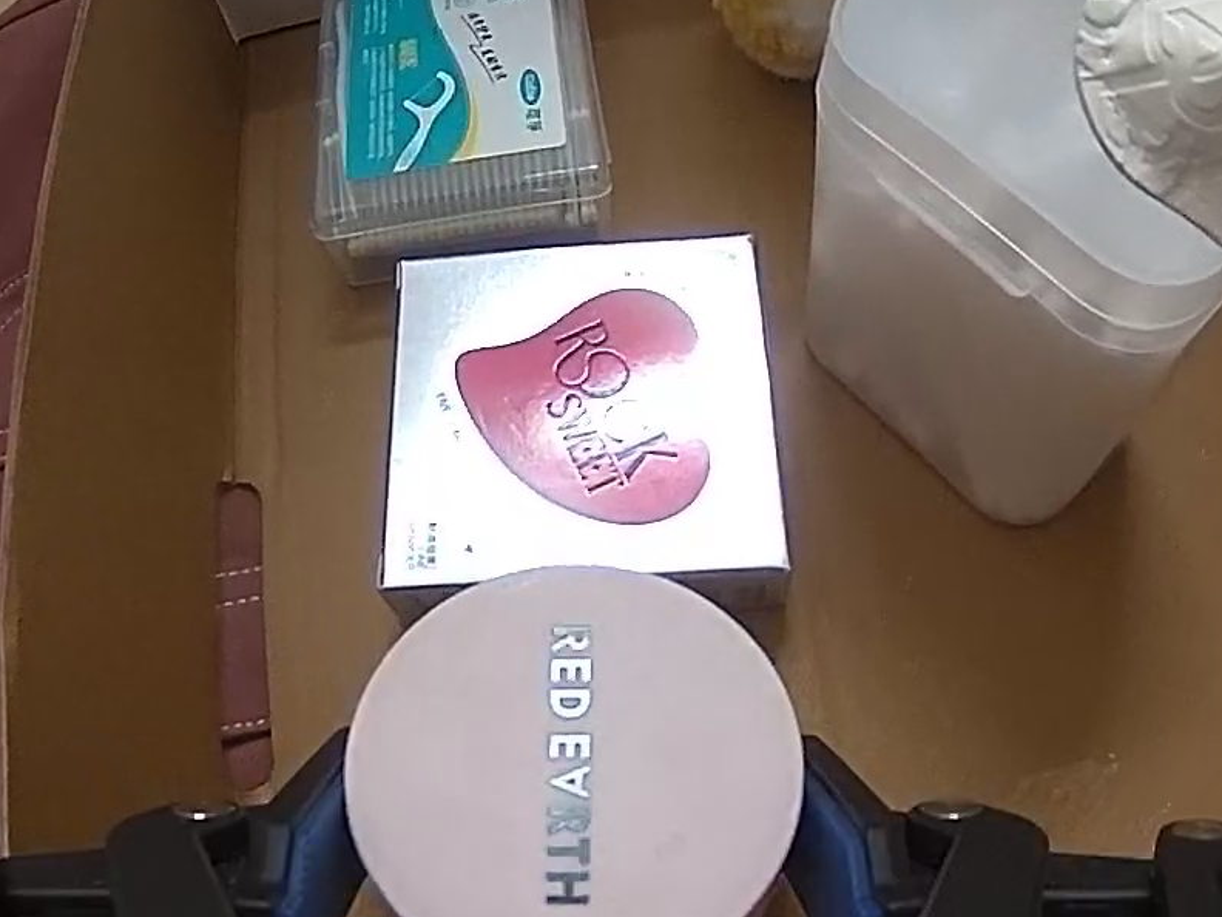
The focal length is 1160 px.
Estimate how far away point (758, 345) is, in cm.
19.9
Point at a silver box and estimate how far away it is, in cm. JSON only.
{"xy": [577, 394], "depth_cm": 19.7}
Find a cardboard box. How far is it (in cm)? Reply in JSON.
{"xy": [1187, 646], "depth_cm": 18.7}
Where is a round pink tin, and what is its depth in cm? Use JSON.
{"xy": [577, 763], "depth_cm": 13.0}
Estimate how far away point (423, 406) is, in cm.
19.9
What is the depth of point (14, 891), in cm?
9.0
